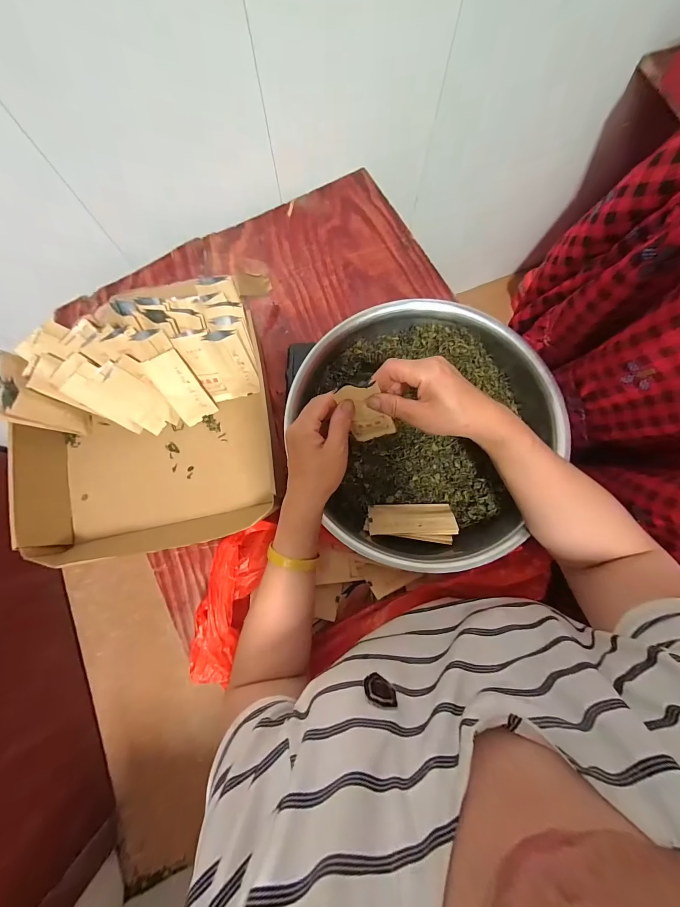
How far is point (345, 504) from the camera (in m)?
0.388
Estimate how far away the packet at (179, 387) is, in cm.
46.6
